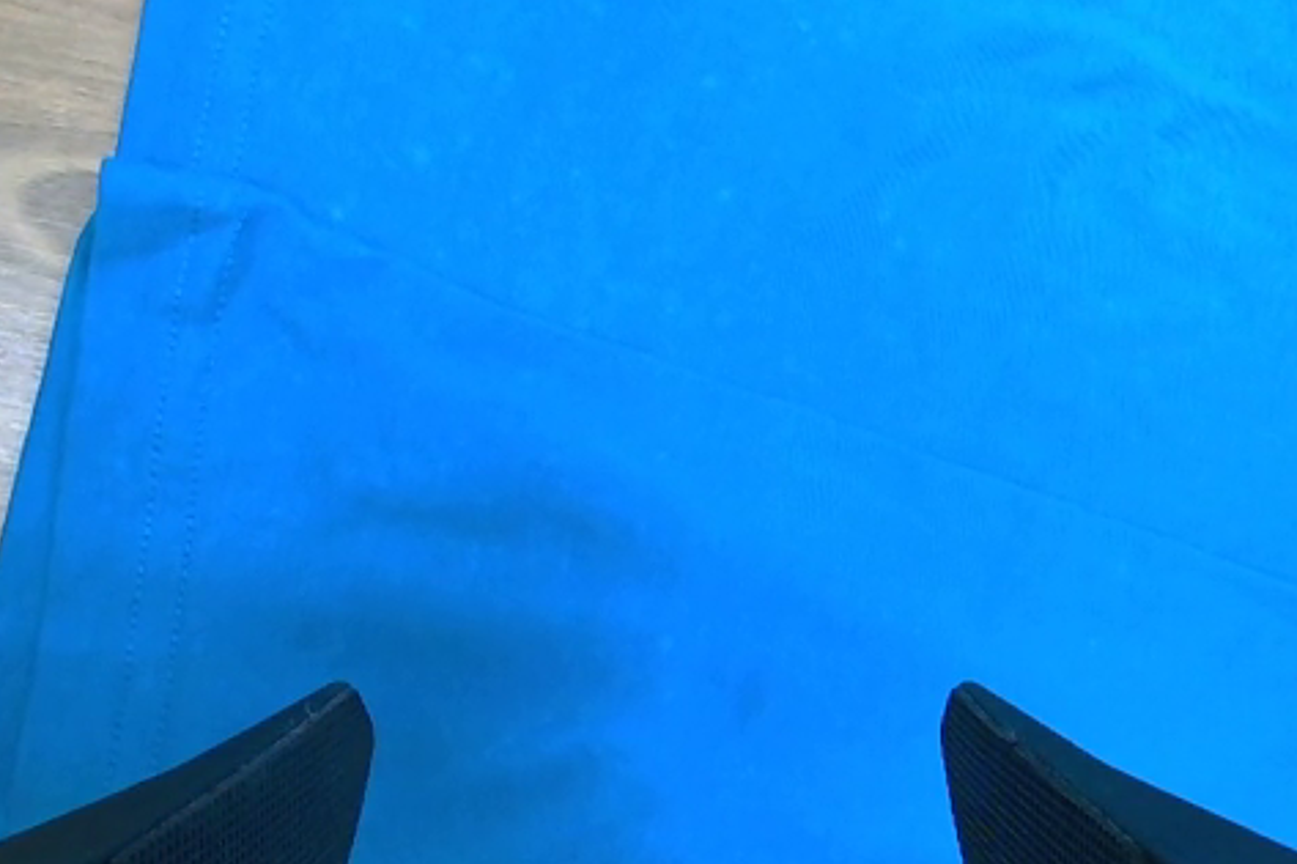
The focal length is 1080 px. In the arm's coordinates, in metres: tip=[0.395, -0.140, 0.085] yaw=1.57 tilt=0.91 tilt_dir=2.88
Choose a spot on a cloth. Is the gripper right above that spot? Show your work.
Cloth: at (653, 344)
Going straight down, the gripper lands at: (557, 668)
Offset right in the image ≈ 0.020 m
Offset up in the image ≈ 0.065 m
Image right, in the arm's axes = (cos(yaw), sin(yaw)) = (cos(1.57), sin(1.57)) = (0.001, 1.000)
Image up, in the arm's axes = (-sin(yaw), cos(yaw)) = (-1.000, 0.001)
Move = offset right × image right + offset up × image up = 0.020 × (0.001, 1.000) + 0.065 × (-1.000, 0.001) = (-0.065, 0.020) m
Goal = tip + move = (0.395, -0.140) + (-0.065, 0.020) = (0.330, -0.120) m
Length of the move = √((-0.065)² + 0.020²) = 0.068 m
Lined up (within 0.02 m)? 0.068 ≥ 0.02, so no
